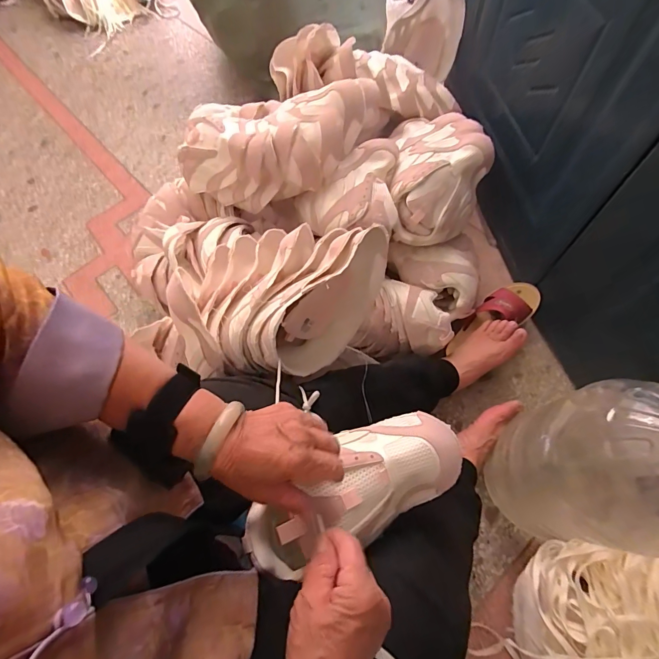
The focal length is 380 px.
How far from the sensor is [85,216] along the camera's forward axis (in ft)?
3.37

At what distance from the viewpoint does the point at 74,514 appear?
258mm

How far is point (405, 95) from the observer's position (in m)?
0.79

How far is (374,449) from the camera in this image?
407mm

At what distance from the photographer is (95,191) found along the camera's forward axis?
1.05 m

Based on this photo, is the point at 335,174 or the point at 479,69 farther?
the point at 479,69

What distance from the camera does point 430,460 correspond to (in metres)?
0.40

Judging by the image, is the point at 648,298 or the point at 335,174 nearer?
the point at 648,298

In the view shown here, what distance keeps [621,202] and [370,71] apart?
0.54 meters

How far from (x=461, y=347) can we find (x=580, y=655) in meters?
0.45

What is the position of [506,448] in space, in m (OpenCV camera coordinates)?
(0.280, 0.188, 0.607)

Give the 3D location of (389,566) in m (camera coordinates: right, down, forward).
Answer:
(0.056, 0.224, 0.362)

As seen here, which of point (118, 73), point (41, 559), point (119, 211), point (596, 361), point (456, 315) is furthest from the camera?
point (118, 73)

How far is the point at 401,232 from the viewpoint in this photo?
723 millimetres

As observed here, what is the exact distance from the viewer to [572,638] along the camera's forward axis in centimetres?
45.8

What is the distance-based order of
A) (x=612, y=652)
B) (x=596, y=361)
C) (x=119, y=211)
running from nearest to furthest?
(x=612, y=652) → (x=596, y=361) → (x=119, y=211)

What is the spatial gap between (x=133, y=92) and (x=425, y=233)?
112.0cm

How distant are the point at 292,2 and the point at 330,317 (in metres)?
0.78

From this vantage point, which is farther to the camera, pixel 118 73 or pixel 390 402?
pixel 118 73

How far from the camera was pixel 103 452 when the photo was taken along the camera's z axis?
317 mm

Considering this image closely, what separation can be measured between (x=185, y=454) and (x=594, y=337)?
0.66 metres

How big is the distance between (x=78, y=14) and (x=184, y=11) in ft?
1.17

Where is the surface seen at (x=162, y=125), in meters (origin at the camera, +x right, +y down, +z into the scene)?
(-0.504, -0.615, 1.157)
